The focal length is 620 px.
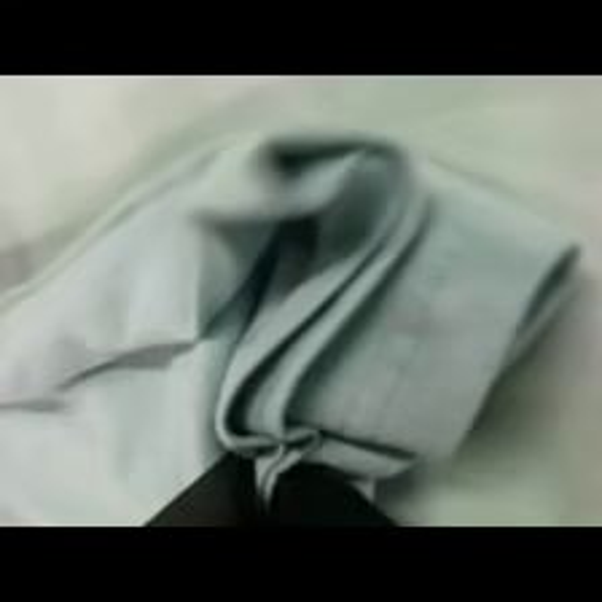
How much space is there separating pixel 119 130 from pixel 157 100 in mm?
29

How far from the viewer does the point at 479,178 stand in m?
0.13

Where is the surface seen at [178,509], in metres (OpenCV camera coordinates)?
(-0.019, 0.039, 0.139)

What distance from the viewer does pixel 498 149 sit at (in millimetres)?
126

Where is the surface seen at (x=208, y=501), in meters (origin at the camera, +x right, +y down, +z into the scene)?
(-0.012, 0.038, 0.142)

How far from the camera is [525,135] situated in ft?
0.40

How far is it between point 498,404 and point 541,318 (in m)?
0.02

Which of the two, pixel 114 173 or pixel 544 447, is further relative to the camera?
pixel 114 173

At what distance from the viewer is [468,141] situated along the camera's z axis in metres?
0.13

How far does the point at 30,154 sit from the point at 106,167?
0.05 meters

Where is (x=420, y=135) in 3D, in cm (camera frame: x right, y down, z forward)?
(3.5, -4.4, 13.7)

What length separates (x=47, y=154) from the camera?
9.84 inches

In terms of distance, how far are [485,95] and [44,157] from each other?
7.36 inches

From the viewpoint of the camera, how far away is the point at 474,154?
13.0cm

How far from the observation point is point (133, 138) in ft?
0.69

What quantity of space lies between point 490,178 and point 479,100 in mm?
16

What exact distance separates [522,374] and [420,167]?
51 millimetres

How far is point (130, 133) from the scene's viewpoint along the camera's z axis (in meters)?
0.21

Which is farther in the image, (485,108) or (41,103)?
(41,103)

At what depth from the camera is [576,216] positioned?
11.9 cm

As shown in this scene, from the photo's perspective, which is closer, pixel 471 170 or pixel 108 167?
pixel 471 170
